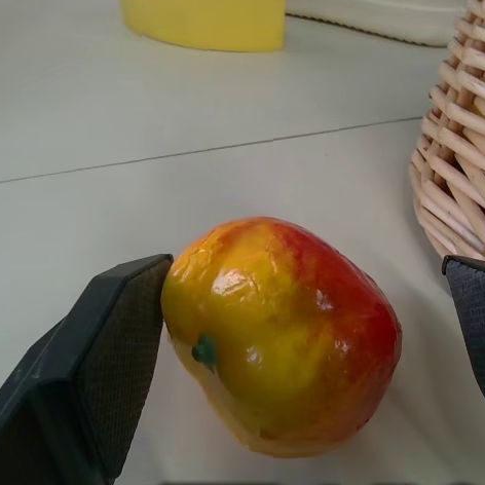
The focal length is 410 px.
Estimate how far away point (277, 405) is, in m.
0.075
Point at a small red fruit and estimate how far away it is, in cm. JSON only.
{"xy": [278, 336], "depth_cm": 7.5}
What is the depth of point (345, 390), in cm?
7.8
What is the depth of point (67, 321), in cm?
6.8
